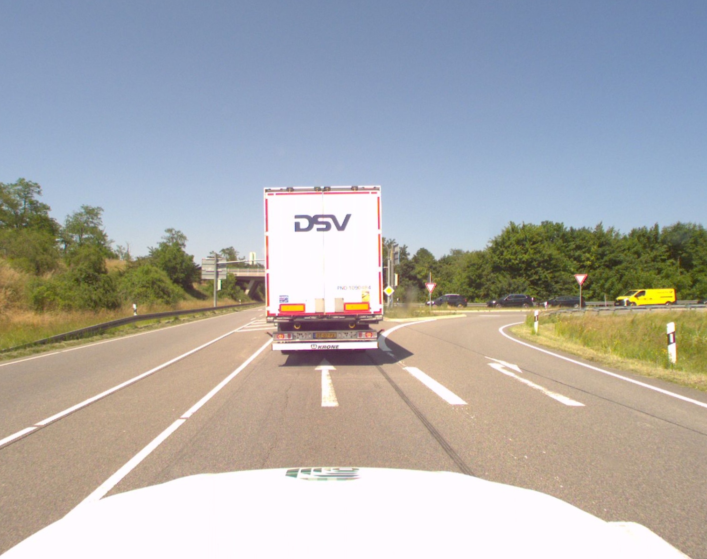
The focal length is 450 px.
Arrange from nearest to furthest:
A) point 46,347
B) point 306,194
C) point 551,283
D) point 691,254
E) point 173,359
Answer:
point 306,194 → point 173,359 → point 46,347 → point 551,283 → point 691,254

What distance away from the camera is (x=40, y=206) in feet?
205

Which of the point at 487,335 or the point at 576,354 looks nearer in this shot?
the point at 576,354

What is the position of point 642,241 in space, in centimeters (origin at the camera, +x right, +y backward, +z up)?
(3532, -5960, 456)

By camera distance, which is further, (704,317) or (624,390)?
(704,317)

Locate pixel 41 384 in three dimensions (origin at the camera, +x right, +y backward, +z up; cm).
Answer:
(-588, -796, -194)

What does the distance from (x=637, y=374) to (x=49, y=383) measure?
11.3 meters

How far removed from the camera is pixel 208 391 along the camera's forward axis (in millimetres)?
7140

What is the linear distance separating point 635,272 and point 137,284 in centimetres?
5355

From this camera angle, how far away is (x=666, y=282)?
55.1 metres

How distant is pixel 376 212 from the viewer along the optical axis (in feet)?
33.5

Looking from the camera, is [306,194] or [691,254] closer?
[306,194]

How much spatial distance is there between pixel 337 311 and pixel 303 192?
2686mm

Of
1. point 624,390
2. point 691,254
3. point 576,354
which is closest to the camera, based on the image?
point 624,390

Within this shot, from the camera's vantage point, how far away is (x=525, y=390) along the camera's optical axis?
24.5 feet

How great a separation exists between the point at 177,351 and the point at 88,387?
528 cm

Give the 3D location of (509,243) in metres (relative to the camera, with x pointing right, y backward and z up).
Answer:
(18.24, -56.12, 4.20)

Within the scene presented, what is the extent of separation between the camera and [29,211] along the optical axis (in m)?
61.9

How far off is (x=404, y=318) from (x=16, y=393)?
22.4 meters

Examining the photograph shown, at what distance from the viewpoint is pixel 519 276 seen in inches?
2174

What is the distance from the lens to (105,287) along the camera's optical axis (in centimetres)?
2944

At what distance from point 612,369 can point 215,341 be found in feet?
39.0

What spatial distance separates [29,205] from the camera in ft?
203
